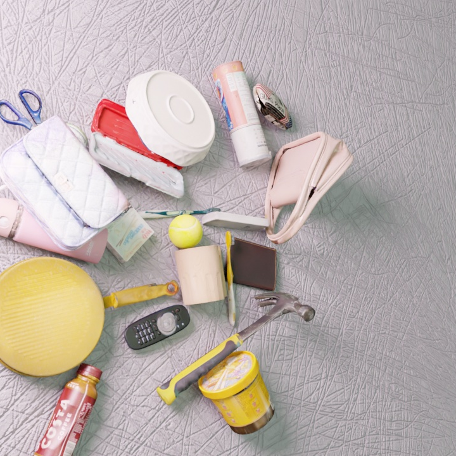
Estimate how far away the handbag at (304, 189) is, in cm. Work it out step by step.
Edge pixels: (342, 140), (266, 236)
Physical size across the line of sight ≈ 25.1 cm
Size in the image = √((342 - 266)² + (236 - 140)²) = 122 px
Focal length ≈ 580 px
Distance from the camera = focal length × physical size / size in the image = 580 × 25.1 / 122 = 119.3 cm
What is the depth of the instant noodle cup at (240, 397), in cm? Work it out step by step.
Edge pixels: (217, 364), (266, 423)
Physical size across the line of sight ≈ 14.3 cm
Size in the image = √((266 - 217)² + (423 - 364)²) = 77 px
Distance from the camera = focal length × physical size / size in the image = 580 × 14.3 / 77 = 107.7 cm
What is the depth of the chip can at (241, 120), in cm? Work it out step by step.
Edge pixels: (224, 63), (257, 165)
Physical size across the line of sight ≈ 22.7 cm
Size in the image = √((257 - 224)² + (165 - 63)²) = 107 px
Distance from the camera = focal length × physical size / size in the image = 580 × 22.7 / 107 = 123.0 cm
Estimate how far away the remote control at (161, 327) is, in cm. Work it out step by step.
Edge pixels: (125, 341), (188, 313)
Physical size across the line of sight ≈ 12.6 cm
Size in the image = √((188 - 125)² + (341 - 313)²) = 69 px
Distance from the camera = focal length × physical size / size in the image = 580 × 12.6 / 69 = 105.9 cm
